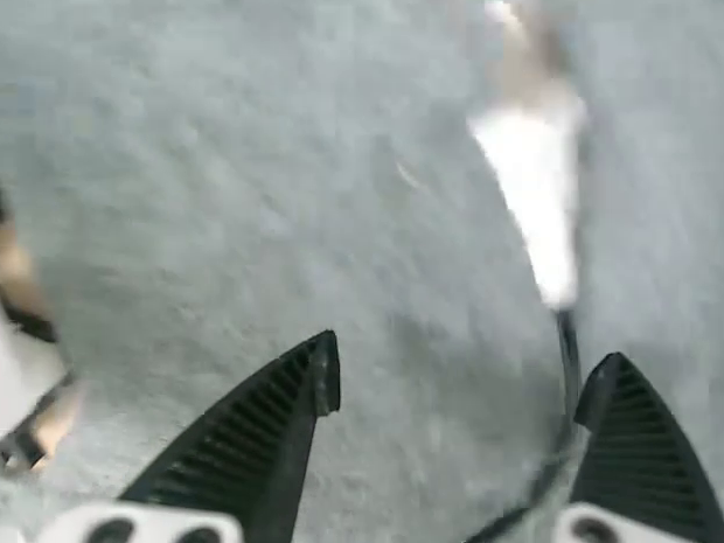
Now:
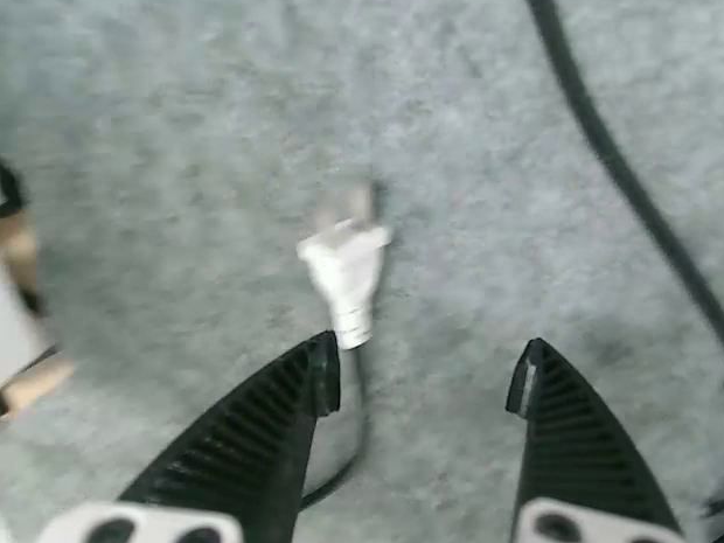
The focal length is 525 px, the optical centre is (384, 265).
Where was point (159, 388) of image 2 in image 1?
[187, 410]
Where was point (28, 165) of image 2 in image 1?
[5, 168]
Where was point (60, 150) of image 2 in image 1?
[33, 143]
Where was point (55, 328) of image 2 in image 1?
[67, 353]
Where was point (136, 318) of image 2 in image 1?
[148, 330]
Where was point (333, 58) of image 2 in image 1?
out of view
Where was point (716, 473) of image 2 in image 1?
out of view
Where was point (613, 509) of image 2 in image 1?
on the gripper
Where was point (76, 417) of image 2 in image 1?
[108, 455]
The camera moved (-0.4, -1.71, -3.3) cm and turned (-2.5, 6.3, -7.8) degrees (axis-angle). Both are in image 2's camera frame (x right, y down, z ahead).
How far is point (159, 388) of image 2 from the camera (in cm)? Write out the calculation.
Same point in image 1: (187, 410)
Lens distortion: small
With the camera's turn undone = (187, 410) rotated by (2.5, -6.3, 7.8) degrees = (103, 359)
Disparity in x = 103 - 159 = -56 px
Pixels from centre = 103 - 384 = -281 px
Depth = (focal length * move right - pixels from centre * move ahead) / disparity = (525 * (-0.4) - (-281) * (-3.3)) / (-56) = (-210 - 927.3) / (-56) = -1137.3 / (-56) = 20.3 cm
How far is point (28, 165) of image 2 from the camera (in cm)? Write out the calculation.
Same point in image 1: (5, 168)
Lens distortion: small
With the camera's turn undone = (5, 168) rotated by (2.5, -6.3, 7.8) degrees = (-75, 74)
Disparity in x = -75 - 28 = -103 px
Pixels from centre = -75 - 384 = -459 px
Depth = (focal length * move right - pixels from centre * move ahead) / disparity = (525 * (-0.4) - (-459) * (-3.3)) / (-103) = (-210 - 1514.7) / (-103) = -1724.7 / (-103) = 16.7 cm
